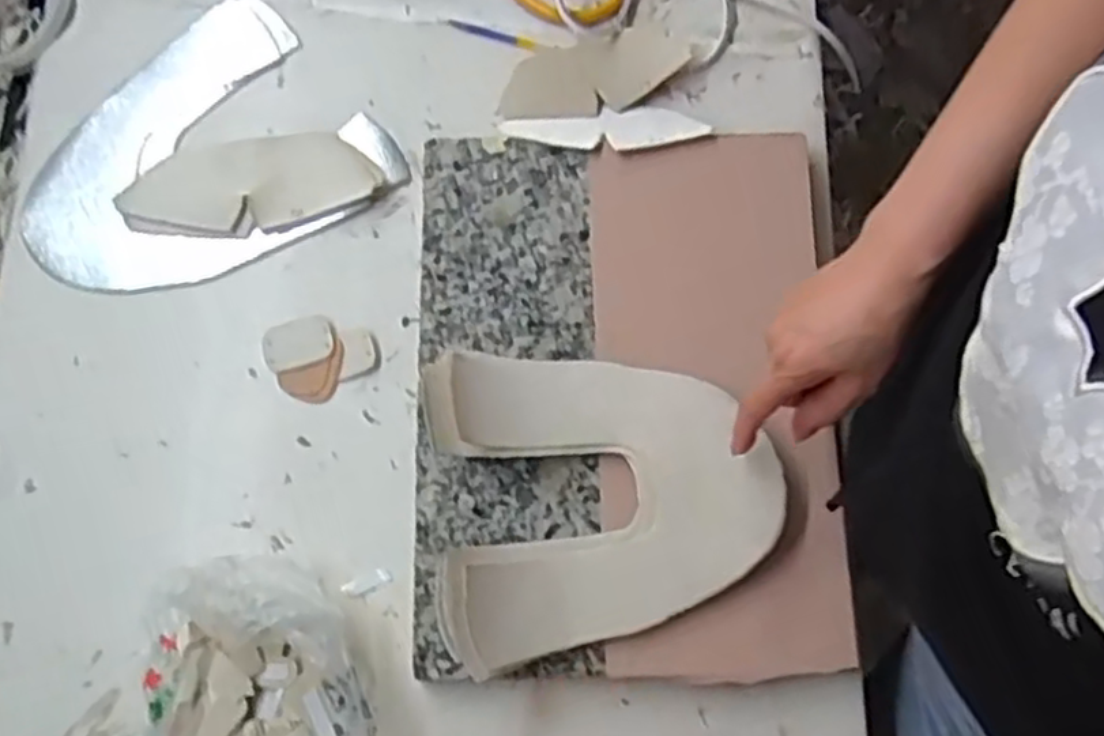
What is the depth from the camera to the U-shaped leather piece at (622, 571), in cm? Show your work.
Edges: (438, 448), (777, 450)
Physical size across the line of sight ≈ 21.4 cm
Size in the image = √((777 − 438)² + (450 − 448)²) = 339 px
Focal length ≈ 910 px
Depth = focal length × physical size / size in the image = 910 × 21.4 / 339 = 57.4 cm
